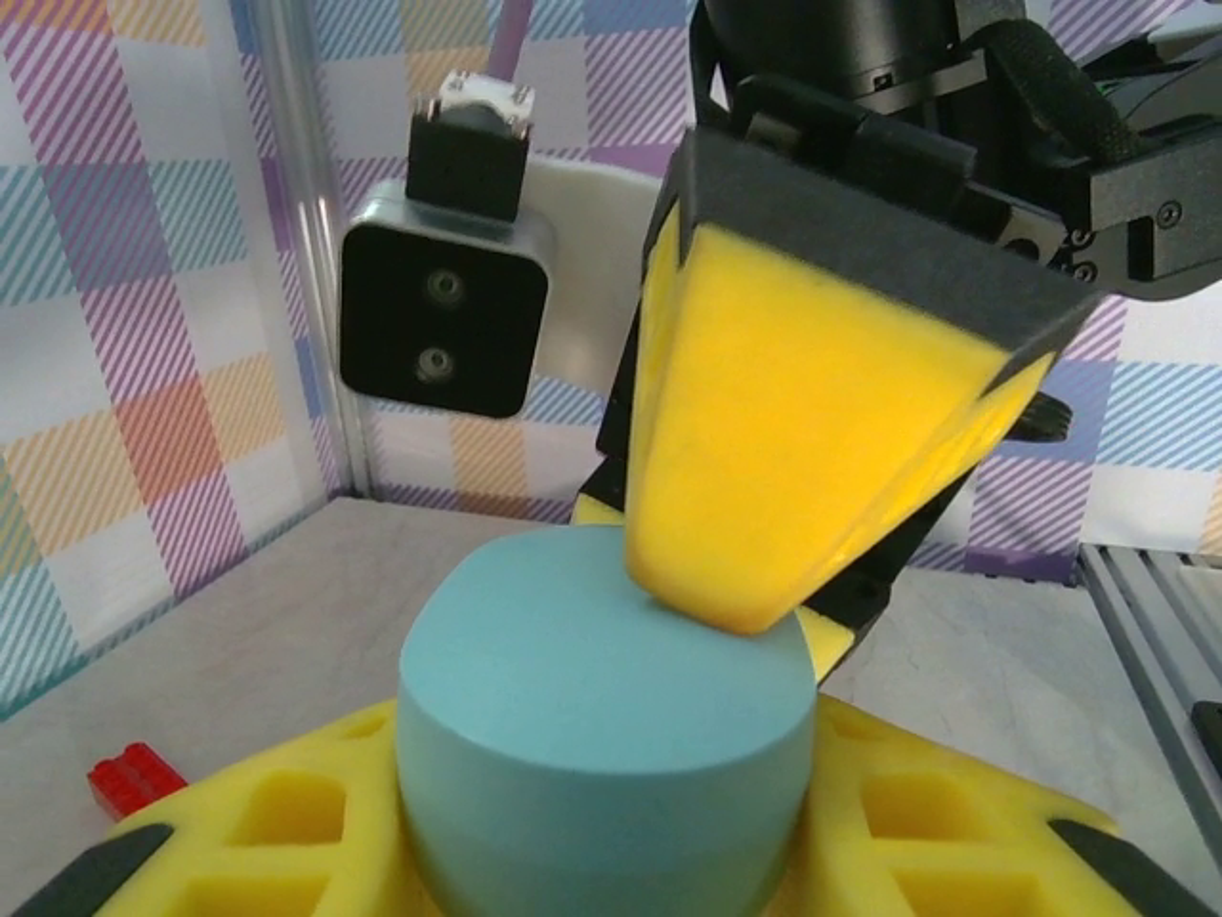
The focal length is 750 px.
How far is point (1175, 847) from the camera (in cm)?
37.2
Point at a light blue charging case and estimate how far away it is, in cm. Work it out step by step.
Pixel: (594, 717)
Endpoints: (398, 721), (814, 721)
Size in pixels = 814 - 398 = 416 px
True size ≈ 3.6 cm
Distance from the camera = focal length * true size / size in pixels = 750 * 3.6 / 416 = 6.5 cm
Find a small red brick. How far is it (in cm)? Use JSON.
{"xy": [134, 780], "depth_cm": 41.4}
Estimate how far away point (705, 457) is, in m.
0.07
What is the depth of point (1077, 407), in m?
0.61
